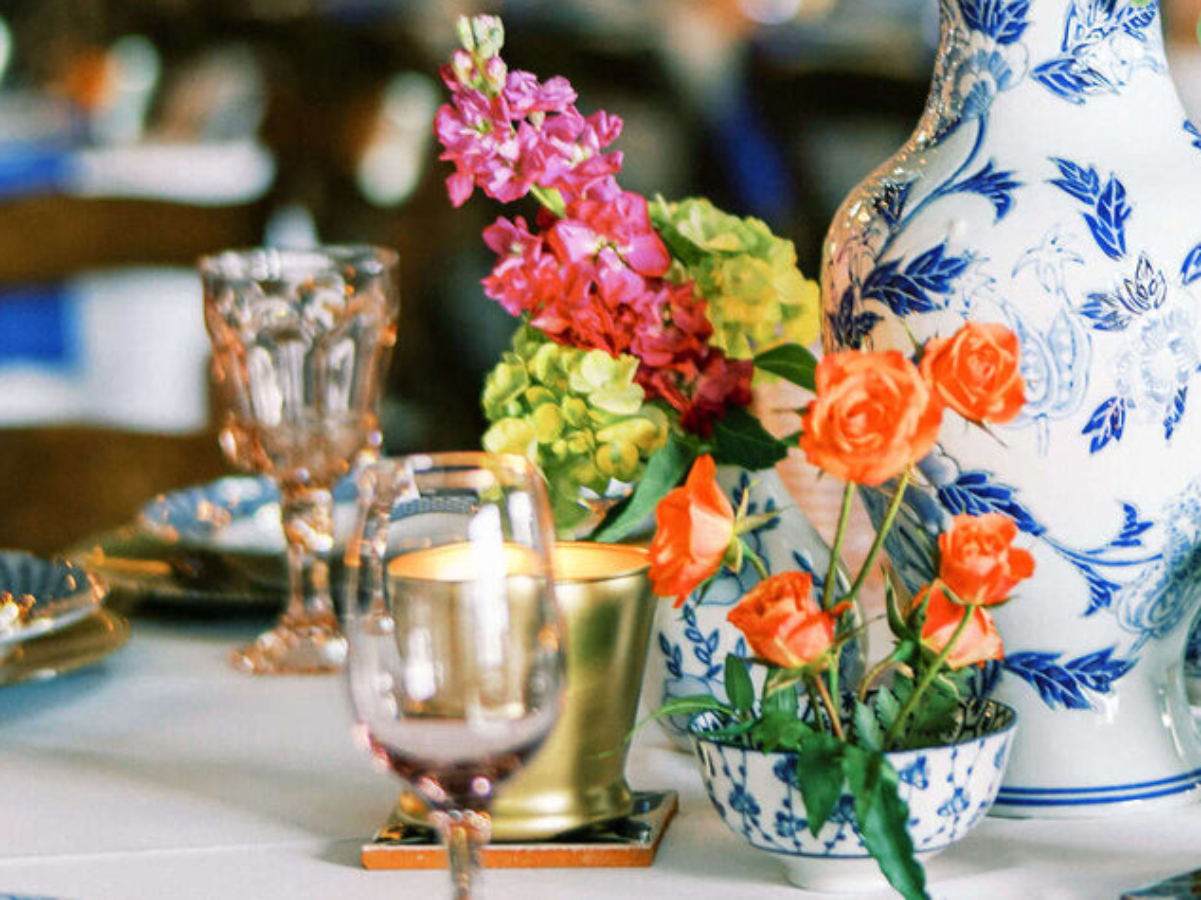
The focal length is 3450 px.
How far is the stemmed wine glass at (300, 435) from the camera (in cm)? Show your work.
Endpoints: (295, 252), (308, 672)
Actual span ≈ 20.6 cm
Span in pixels = √((308 − 295)² + (672 − 252)²) = 420 px
Depth = focal length × actual span / span in pixels = 3450 × 20.6 / 420 = 169.2 cm
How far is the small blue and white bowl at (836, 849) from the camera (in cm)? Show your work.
Endpoints: (700, 770), (1008, 759)
Actual span ≈ 11.4 cm
Span in pixels = √((1008 − 700)² + (770 − 759)²) = 308 px
Depth = focal length × actual span / span in pixels = 3450 × 11.4 / 308 = 127.7 cm
